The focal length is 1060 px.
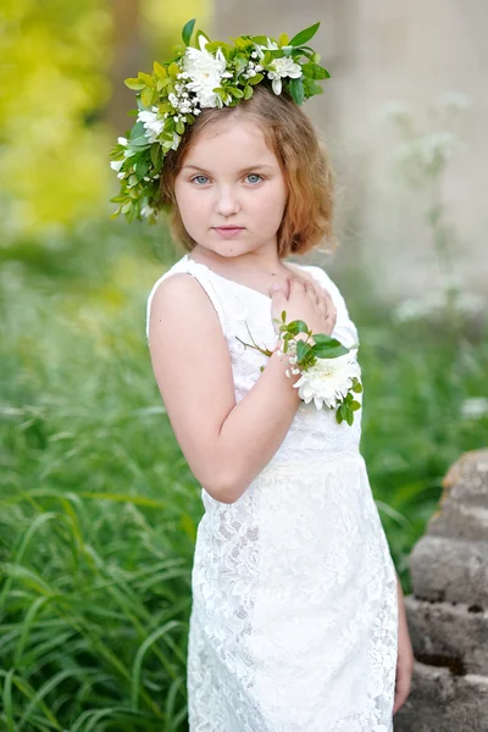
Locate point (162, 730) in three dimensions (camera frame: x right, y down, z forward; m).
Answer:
(-0.19, 0.85, 2.48)

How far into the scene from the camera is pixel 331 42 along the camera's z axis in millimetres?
5801

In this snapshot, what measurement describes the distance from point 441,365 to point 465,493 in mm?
2228

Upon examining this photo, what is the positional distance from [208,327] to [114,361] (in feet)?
7.70

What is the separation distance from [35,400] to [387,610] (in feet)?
7.63

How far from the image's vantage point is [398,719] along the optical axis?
2.22 metres

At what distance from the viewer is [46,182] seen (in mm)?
13438

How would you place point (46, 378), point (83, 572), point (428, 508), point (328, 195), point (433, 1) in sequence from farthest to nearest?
1. point (433, 1)
2. point (46, 378)
3. point (428, 508)
4. point (83, 572)
5. point (328, 195)

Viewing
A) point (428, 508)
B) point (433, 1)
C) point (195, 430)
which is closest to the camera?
point (195, 430)

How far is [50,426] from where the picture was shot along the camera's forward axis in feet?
11.7

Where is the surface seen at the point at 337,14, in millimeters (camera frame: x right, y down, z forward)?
(509, -1920, 5797)

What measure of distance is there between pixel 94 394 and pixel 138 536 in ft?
3.50

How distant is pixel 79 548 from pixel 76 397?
1349mm

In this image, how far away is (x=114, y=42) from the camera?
11445 millimetres

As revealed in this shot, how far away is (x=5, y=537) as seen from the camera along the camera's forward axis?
2.94m

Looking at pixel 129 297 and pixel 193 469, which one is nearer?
pixel 193 469

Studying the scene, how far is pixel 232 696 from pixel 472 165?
4.11 metres

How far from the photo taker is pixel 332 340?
168cm

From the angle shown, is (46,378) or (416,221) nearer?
(46,378)

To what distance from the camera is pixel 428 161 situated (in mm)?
4031

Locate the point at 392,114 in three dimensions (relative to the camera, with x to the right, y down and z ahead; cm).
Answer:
(56, -96, 405)

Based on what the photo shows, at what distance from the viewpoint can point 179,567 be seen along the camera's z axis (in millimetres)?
2807

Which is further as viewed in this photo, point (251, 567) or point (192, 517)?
point (192, 517)
